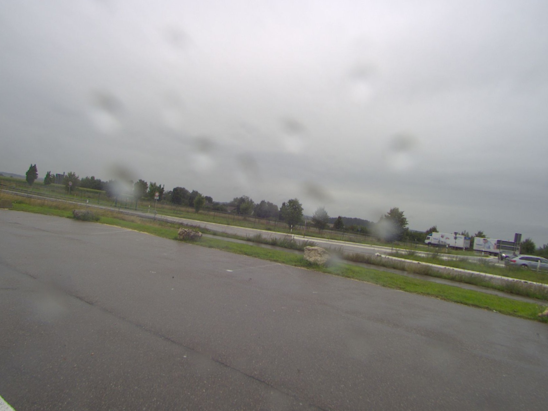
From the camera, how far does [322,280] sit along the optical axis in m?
8.50

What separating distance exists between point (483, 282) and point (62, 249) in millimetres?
20772

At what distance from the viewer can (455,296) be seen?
8.68 metres

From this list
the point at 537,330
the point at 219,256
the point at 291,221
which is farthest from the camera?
the point at 291,221

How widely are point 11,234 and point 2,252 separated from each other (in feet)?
10.6

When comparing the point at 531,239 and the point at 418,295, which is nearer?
the point at 418,295

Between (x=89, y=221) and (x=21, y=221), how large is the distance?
334 cm

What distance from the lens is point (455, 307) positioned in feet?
24.5

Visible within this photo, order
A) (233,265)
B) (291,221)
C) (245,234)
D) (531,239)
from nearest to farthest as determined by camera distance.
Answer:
(233,265)
(245,234)
(291,221)
(531,239)

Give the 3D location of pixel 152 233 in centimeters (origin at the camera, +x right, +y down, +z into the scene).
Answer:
(-530, 117, 1446)

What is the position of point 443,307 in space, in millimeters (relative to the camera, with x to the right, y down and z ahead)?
(3607, 2088, 7324)

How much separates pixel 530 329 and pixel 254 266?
20.0 ft

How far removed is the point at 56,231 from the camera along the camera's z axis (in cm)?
1111

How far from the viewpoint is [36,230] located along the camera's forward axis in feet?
35.8

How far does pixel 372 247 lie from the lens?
36560 millimetres

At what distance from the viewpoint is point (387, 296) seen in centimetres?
772

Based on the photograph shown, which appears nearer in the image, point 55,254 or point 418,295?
point 55,254

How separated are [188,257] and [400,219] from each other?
4858 cm

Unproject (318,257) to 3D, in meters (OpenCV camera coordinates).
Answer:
(1.42, 1.60, 10.83)

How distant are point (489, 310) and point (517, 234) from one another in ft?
118

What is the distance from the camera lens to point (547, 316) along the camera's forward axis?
7.36 meters

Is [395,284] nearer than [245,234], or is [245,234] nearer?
[395,284]

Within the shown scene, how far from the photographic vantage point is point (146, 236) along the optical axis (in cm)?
1300
